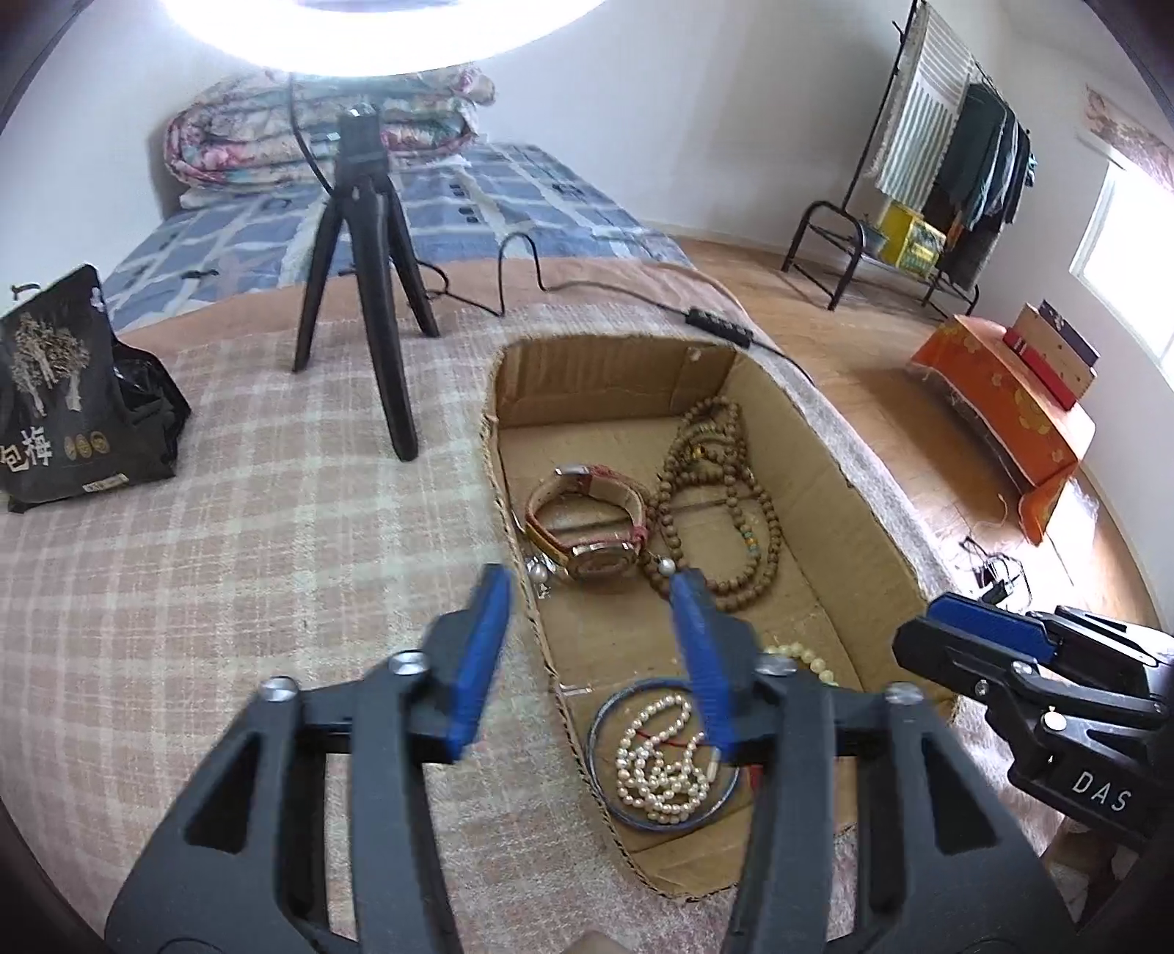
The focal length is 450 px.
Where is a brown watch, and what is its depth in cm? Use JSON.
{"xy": [601, 555], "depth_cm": 20.2}
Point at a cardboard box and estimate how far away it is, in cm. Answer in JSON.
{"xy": [585, 398], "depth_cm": 28.1}
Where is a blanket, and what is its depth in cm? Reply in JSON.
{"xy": [434, 127], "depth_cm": 73.7}
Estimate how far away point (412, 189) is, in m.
0.673
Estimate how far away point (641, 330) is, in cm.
39.6
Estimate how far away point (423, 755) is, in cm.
6.2
